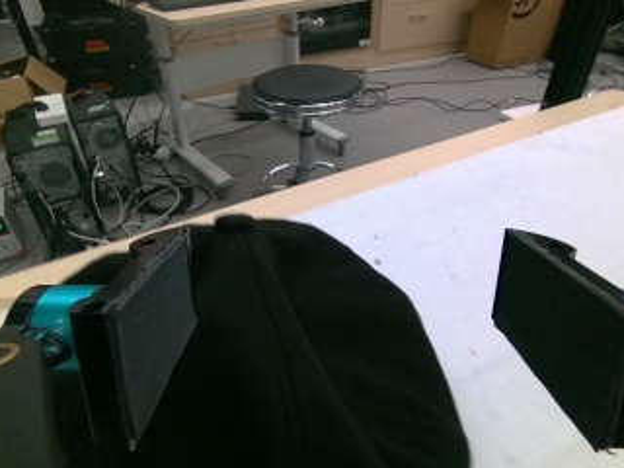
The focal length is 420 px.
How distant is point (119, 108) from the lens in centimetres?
229.1

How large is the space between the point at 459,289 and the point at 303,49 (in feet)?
8.309

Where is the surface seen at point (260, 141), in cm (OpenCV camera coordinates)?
(-23.9, -42.9, 195.9)

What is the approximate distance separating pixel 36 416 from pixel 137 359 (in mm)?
23

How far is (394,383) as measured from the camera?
0.650 feet

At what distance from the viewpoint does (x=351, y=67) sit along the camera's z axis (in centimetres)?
276.2

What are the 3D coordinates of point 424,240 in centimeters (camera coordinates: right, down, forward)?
(9.6, 0.6, 36.5)

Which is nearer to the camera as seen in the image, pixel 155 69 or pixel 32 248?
pixel 32 248

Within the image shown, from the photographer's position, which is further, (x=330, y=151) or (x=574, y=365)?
(x=330, y=151)

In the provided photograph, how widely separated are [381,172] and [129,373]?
433 millimetres

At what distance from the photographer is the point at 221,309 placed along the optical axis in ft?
0.504

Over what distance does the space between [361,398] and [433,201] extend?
0.264 m

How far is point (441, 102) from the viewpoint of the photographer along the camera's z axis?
232.6cm

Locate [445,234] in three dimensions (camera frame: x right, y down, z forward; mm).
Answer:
(116, 1, 371)

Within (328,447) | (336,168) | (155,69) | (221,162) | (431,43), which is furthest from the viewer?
(431,43)

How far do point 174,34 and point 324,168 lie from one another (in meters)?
0.741

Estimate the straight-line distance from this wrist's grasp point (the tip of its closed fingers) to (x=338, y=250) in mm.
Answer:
146

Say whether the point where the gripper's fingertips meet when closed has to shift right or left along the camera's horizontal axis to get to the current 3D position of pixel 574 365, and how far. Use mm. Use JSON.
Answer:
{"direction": "right", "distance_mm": 40}

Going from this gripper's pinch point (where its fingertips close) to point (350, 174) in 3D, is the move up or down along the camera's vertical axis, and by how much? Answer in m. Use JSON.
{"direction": "up", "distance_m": 0.075}

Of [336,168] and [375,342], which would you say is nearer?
[375,342]

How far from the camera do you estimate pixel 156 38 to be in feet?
5.001

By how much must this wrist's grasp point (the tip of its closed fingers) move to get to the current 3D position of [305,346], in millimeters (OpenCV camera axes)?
(-10, 32, 35)

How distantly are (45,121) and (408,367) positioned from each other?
1429 millimetres

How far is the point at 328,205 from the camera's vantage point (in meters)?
0.409

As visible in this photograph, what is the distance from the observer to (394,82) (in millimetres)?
2587

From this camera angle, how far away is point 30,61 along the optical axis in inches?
80.11

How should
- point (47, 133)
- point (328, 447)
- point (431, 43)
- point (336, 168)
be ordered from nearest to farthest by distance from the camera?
point (328, 447)
point (47, 133)
point (336, 168)
point (431, 43)
